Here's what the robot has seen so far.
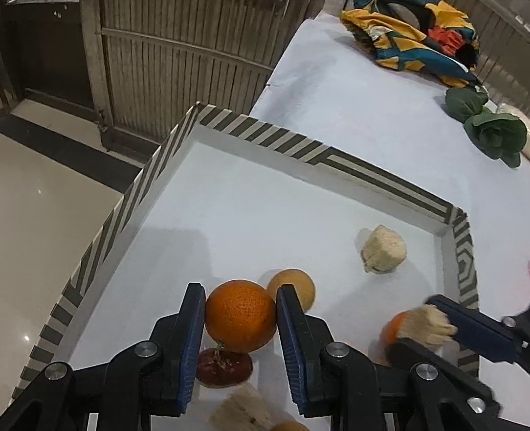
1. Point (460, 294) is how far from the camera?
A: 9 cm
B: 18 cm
B
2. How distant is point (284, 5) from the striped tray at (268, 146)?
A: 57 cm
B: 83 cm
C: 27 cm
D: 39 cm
A
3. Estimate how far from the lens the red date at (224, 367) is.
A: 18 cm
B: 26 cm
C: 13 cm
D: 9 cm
C
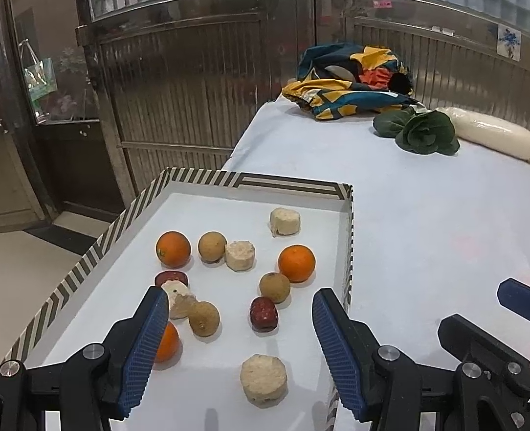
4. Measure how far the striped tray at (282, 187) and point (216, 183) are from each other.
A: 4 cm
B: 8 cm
B
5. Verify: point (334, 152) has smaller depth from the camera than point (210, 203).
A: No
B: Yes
A
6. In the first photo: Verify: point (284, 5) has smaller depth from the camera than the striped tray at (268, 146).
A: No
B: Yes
A
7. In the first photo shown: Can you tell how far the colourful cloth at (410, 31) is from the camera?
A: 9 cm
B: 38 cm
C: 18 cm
B
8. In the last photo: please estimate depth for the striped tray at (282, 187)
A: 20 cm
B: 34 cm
B
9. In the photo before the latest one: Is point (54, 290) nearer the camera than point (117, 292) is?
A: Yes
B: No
B
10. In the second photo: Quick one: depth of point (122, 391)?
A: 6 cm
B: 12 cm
A
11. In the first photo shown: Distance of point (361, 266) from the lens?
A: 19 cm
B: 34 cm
A
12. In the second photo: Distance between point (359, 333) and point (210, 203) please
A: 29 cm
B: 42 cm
A
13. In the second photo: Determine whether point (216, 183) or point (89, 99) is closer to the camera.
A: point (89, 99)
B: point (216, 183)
B
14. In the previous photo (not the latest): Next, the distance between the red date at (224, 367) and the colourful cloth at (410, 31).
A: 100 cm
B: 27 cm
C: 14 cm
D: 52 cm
D
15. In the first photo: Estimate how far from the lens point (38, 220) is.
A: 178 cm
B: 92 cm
B
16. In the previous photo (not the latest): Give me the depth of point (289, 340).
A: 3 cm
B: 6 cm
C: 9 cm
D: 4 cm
C
